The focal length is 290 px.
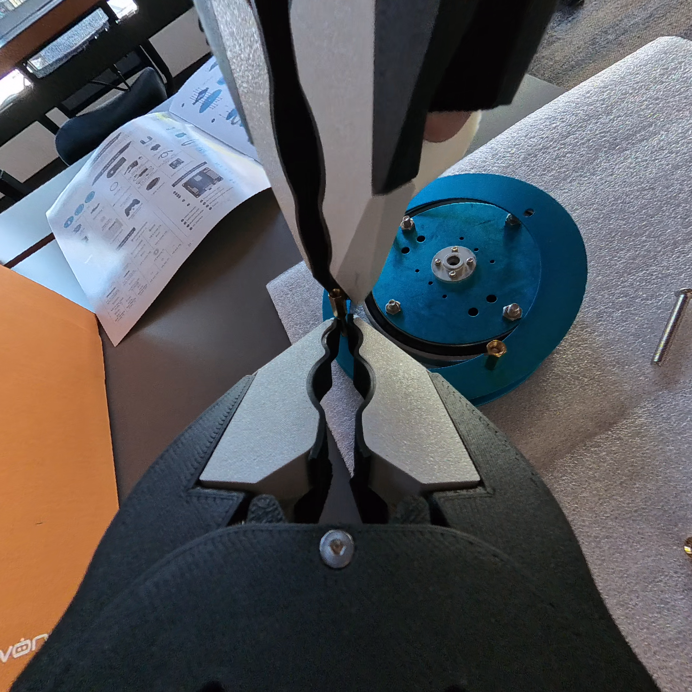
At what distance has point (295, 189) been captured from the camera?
0.10 metres

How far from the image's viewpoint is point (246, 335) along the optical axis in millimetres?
200

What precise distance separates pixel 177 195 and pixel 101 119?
4.805 ft

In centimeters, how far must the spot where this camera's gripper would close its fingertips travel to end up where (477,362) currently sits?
6.7

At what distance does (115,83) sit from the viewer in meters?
1.26

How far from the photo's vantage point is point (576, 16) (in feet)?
4.15

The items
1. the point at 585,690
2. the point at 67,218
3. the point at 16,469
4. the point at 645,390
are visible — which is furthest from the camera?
the point at 67,218

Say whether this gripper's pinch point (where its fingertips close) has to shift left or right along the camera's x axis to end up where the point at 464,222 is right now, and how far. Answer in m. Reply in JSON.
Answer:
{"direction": "right", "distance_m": 0.060}

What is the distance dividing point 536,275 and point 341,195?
0.308 feet

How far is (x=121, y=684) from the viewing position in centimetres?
3.8

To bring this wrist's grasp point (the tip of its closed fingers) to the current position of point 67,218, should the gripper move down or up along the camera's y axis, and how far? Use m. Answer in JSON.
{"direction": "up", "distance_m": 0.132}

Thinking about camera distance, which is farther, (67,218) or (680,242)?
(67,218)

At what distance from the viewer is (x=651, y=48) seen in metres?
0.19

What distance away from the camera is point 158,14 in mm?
824

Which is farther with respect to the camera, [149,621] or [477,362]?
[477,362]

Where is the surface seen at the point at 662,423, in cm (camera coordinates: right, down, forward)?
(12.2, 3.0, 11.2)

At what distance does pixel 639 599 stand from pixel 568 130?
0.774 feet

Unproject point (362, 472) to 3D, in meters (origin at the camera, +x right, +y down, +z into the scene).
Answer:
(0.004, 0.033, 0.075)

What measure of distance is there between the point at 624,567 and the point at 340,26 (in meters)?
0.17

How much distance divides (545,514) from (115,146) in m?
0.51

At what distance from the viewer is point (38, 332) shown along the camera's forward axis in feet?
0.64

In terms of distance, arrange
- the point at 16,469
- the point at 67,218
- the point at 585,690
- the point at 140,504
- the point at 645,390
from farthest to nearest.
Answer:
the point at 67,218 → the point at 16,469 → the point at 645,390 → the point at 140,504 → the point at 585,690

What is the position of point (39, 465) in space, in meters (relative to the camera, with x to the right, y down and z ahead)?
(-0.158, 0.062, 0.150)

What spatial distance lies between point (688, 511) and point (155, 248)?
1.163ft

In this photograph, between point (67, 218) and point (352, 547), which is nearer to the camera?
point (352, 547)

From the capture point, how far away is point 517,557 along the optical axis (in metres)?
0.05

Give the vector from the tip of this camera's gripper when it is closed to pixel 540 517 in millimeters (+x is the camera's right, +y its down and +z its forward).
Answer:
(39, 49, -95)
